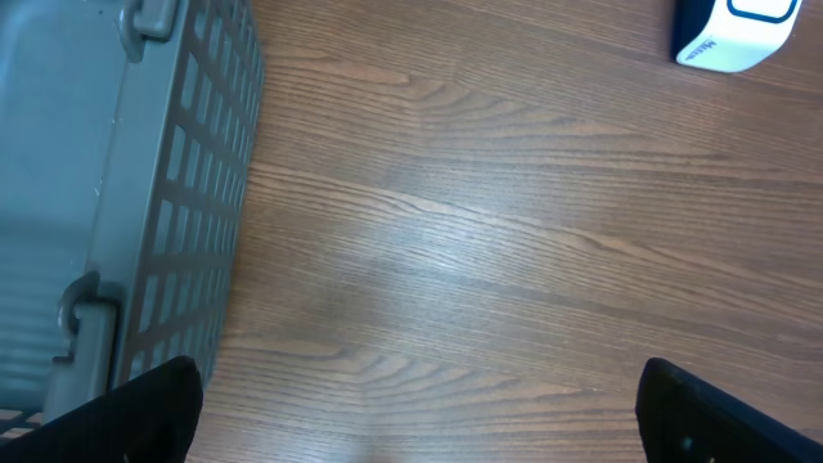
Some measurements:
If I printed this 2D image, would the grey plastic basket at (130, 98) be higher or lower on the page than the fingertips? higher
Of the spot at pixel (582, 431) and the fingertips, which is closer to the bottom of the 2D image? the spot at pixel (582, 431)
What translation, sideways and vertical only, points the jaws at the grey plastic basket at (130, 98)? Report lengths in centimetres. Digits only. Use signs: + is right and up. -11.7, 4.7
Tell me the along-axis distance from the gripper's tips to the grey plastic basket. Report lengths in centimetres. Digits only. 10.7
